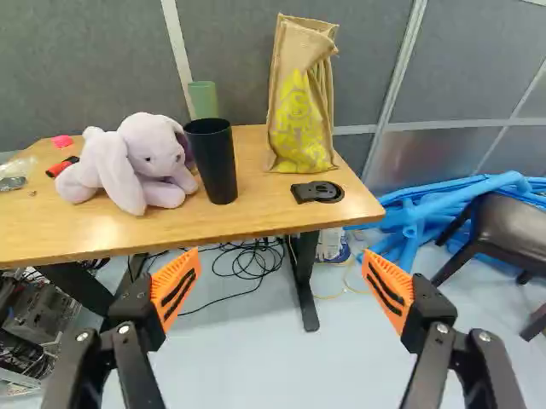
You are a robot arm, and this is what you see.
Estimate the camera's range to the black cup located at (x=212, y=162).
385 millimeters.
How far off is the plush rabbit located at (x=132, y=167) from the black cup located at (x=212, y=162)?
150 millimeters.
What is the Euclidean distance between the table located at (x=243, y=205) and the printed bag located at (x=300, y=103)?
251 millimeters.
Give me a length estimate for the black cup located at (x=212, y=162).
178 millimeters.
